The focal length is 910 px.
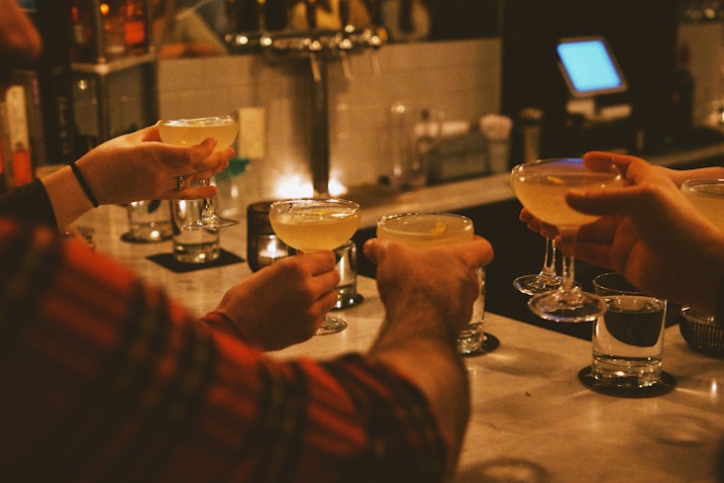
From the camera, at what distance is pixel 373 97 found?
4287 mm

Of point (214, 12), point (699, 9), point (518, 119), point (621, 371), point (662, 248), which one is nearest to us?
point (662, 248)

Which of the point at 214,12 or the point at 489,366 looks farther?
the point at 214,12

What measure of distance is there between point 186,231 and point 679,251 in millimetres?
1435

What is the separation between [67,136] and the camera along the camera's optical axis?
315 cm

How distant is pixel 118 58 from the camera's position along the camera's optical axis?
3.06m

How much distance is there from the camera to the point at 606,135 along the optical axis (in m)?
4.56

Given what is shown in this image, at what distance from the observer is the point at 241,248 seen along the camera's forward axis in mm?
2547

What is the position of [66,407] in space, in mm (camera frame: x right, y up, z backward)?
(-213, -120, -651)

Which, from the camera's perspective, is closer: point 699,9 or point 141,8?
point 141,8

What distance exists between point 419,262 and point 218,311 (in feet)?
1.11

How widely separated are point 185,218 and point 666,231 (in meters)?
1.45

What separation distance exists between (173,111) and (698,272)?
2.76 meters

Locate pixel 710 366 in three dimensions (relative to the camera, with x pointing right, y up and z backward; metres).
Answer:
(0.62, -0.22, -1.63)

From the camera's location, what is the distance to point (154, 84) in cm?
345

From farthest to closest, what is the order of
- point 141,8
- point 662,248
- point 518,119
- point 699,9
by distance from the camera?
point 699,9
point 518,119
point 141,8
point 662,248

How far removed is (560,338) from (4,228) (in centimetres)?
131

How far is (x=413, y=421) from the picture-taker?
0.85 m

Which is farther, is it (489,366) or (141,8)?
(141,8)

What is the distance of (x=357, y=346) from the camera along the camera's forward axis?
1.73m

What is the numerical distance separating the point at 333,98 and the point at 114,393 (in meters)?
3.57

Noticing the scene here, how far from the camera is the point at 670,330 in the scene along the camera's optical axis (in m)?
1.85

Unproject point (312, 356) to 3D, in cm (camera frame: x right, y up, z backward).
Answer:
(-9, -21, -166)
